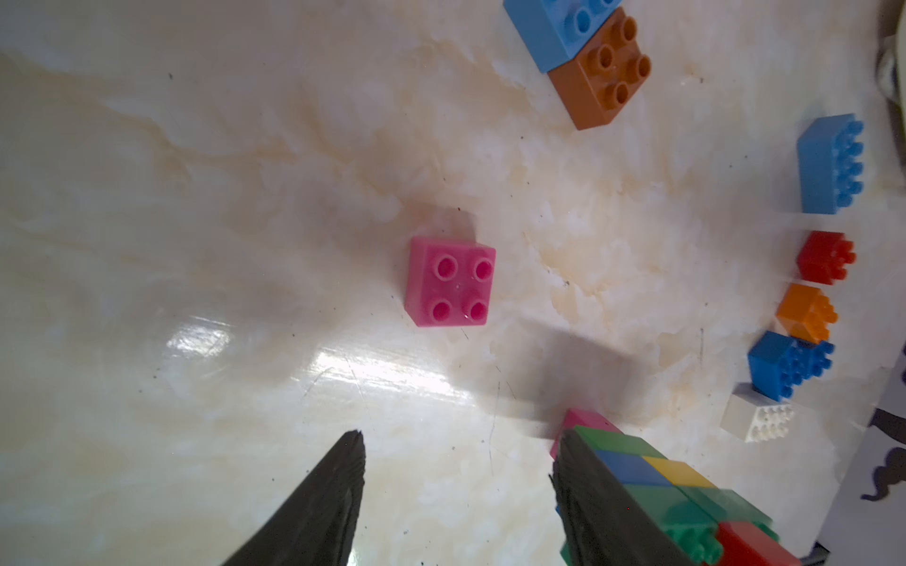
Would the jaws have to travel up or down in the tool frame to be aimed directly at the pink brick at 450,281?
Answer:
Up
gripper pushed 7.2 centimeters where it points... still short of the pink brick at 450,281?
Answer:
No
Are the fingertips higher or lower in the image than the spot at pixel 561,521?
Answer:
Higher
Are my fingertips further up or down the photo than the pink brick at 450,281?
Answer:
Down
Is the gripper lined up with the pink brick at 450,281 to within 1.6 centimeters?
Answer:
No
